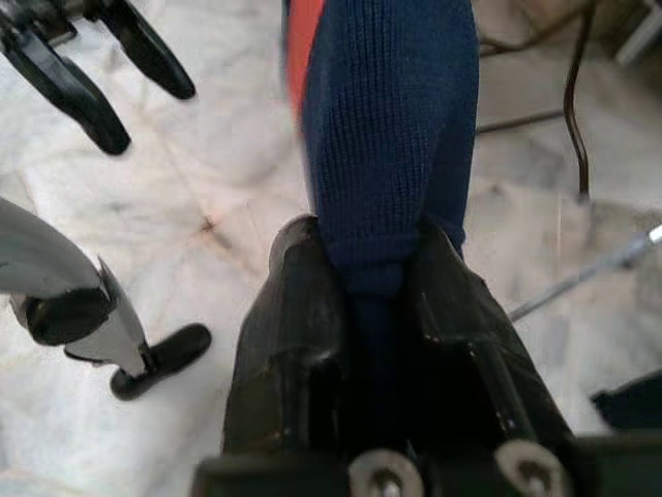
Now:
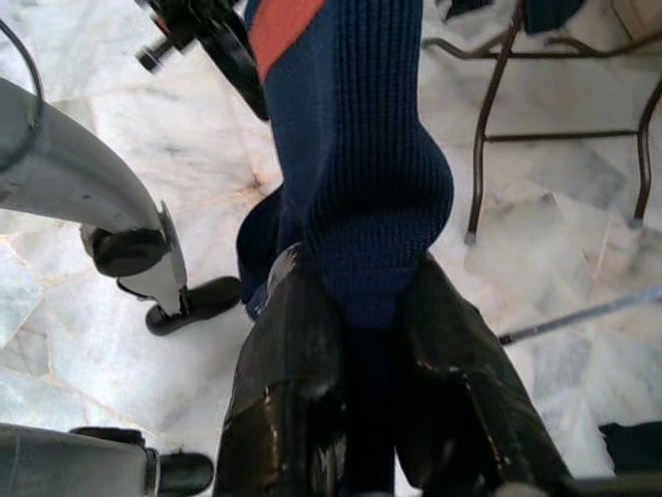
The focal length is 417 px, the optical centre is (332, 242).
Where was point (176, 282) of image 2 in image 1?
[132, 339]
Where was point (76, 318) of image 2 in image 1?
[34, 401]
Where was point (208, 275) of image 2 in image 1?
[171, 327]
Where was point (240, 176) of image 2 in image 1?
[191, 221]
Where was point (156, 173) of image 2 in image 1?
[103, 233]
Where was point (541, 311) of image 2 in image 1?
[513, 297]
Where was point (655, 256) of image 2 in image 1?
[607, 227]
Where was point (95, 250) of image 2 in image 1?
[29, 320]
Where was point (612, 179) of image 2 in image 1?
[552, 160]
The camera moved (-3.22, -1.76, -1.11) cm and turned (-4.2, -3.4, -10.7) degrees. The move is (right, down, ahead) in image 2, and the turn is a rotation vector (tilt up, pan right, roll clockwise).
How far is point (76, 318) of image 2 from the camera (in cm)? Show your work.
Same point in image 1: (34, 401)
Lens distortion: small
With the camera's turn undone = (34, 401) rotated by (4.2, 3.4, 10.7) degrees = (55, 310)
Parallax in x = 55 − 76 = -21 px
Pixels from centre = 55 − 332 = -277 px
Depth = (focal length × move right − pixels from centre × move ahead) / parallax = (417 × (-3.22) − (-277) × (-1.11)) / (-21) = (-1342.74 − 307.47) / (-21) = -1650.21 / (-21) = 78.6 cm
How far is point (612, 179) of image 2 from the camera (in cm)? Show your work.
Same point in image 1: (552, 160)
Lens distortion: small
With the camera's turn undone = (552, 160) rotated by (4.2, 3.4, 10.7) degrees = (603, 172)
Parallax in x = 603 − 612 = -9 px, too small to triangulate
Depth by eye ≈ 109.3 cm
